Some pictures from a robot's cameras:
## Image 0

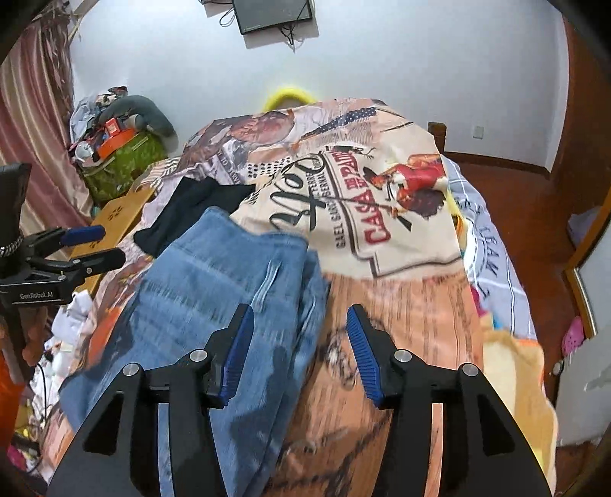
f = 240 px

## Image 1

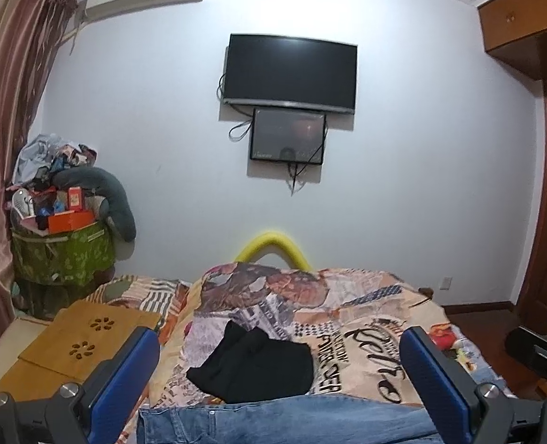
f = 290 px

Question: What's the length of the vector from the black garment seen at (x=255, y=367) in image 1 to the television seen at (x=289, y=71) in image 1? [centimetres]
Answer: 146.8 centimeters

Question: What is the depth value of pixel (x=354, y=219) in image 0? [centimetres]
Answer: About 31.6 centimeters.

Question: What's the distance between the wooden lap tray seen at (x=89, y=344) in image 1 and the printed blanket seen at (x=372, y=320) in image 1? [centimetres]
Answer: That's roughly 77.8 centimeters.

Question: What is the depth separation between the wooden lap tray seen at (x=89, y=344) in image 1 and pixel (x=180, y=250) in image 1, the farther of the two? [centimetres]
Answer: Pixel (x=180, y=250) in image 1 sits 109.5 centimeters further back.

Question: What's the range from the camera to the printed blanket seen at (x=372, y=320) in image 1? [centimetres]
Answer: Roughly 72.7 centimeters from the viewpoint.

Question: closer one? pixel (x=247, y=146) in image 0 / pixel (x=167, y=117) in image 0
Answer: That would be pixel (x=247, y=146) in image 0.

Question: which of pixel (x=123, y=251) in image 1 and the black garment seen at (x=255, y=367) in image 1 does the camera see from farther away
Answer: Pixel (x=123, y=251) in image 1, it's more distant.

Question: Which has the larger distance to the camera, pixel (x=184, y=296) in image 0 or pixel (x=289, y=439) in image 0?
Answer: It's pixel (x=184, y=296) in image 0.

